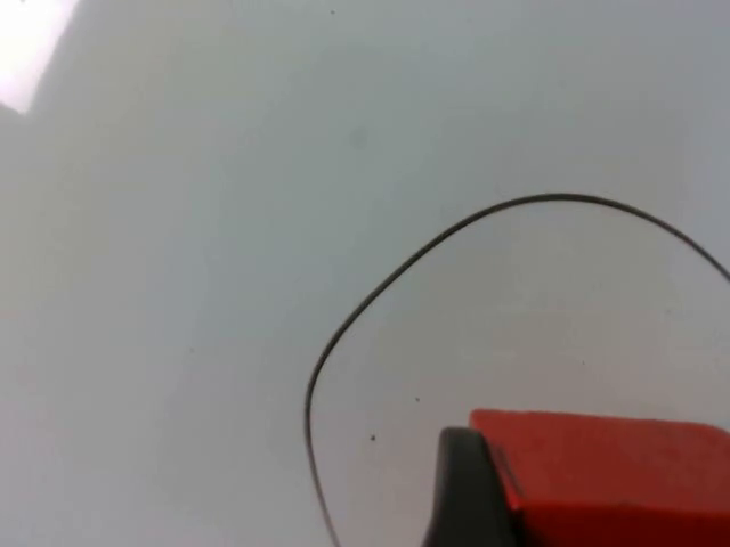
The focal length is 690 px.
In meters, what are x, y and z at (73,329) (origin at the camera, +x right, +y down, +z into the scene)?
(-0.070, 0.009, 0.169)

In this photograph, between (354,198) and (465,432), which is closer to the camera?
(465,432)

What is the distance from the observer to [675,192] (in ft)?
0.499

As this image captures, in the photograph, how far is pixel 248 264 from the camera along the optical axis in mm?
164

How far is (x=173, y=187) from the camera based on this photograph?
16.8 cm

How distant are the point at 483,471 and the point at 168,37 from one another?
131mm

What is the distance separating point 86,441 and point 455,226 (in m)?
0.101

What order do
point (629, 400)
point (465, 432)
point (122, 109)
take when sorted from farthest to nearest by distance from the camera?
point (122, 109), point (629, 400), point (465, 432)

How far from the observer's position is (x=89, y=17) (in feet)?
0.571

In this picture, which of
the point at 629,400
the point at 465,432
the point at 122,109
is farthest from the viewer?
the point at 122,109

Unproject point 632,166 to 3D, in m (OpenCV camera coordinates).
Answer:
(0.059, -0.028, 0.154)

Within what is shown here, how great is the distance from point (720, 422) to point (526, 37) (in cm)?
9.4

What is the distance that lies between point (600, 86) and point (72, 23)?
12.8 cm

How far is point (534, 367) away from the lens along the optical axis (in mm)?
153

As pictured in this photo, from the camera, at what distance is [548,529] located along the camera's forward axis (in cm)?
9.5

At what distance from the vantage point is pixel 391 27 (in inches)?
6.43

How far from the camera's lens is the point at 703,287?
150mm

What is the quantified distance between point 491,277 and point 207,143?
0.075 metres

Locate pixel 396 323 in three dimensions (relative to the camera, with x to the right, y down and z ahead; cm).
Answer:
(0.7, 0.7, 15.8)

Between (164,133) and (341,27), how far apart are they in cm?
4.9

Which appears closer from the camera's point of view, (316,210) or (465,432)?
(465,432)

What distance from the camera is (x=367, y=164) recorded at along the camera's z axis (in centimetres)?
16.1
